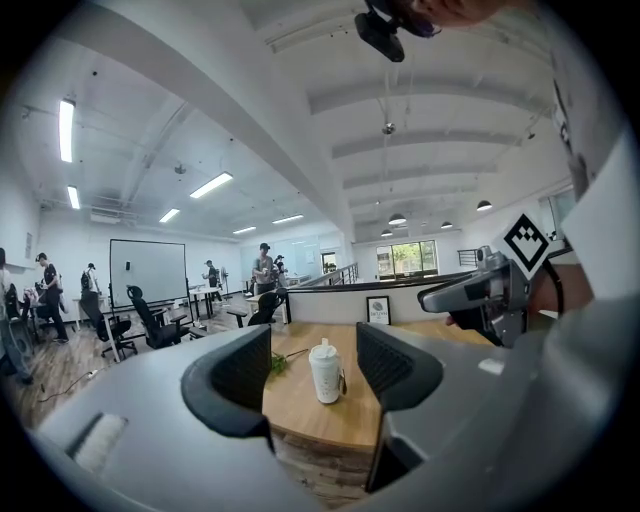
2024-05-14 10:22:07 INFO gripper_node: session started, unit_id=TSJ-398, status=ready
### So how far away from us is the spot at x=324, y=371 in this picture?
Approx. 0.36m.

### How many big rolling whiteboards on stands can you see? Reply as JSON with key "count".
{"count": 1}

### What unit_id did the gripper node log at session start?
The logged unit_id is TSJ-398.

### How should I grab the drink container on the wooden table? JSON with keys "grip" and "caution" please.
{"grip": "close both jaws evenly on the sides of the body, below the lid", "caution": "keep it upright and squeeze gently, it may have liquid inside"}

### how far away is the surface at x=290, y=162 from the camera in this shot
Approx. 1.29m.

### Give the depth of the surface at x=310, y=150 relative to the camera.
Approx. 1.85m.

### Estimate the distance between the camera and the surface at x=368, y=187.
Approx. 4.75m.

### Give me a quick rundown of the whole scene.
It's a bright white open workspace with a curved, beamed ceiling, seen through a fisheye lens from a gripper. A white tumbler stands on a round-edged wooden table between the gripper's dark jaws, with a bit of greenery and a small framed sign nearby. People, office chairs and a whiteboard are in the background on the left.

